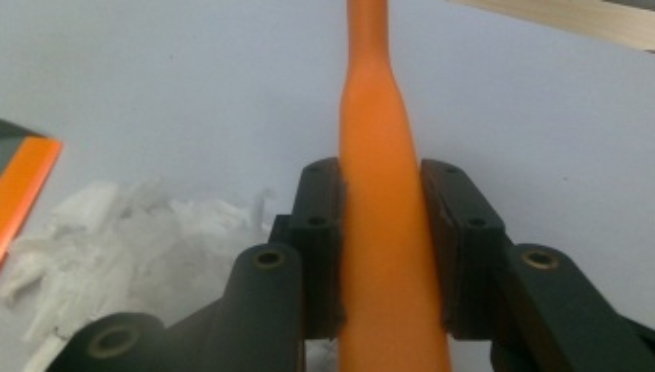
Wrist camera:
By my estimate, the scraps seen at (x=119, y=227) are 19.3 cm from the camera.
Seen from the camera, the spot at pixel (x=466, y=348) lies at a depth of 14.7 cm.
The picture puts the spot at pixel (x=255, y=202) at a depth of 19.8 cm.
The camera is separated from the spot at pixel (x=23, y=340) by 16.4 cm.
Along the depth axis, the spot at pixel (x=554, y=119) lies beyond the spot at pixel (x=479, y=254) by 14.6 cm.
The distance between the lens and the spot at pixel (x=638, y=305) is 15.4 cm.
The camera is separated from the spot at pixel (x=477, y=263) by 7.4 cm.
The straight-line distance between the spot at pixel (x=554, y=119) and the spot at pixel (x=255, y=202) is 16.5 cm.
